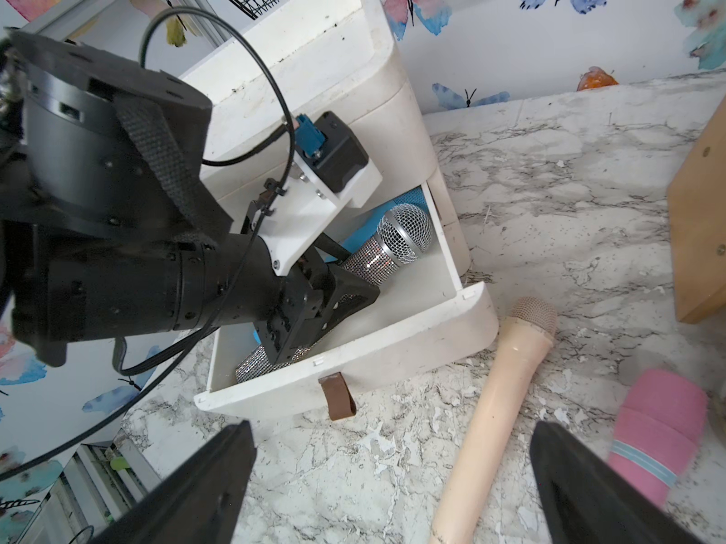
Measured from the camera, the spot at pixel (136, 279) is 14.2 cm away.
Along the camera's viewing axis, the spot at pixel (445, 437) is 30.2 cm out.
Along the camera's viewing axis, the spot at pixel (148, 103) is 10.8 cm out.
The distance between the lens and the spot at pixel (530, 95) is 50.5 cm.
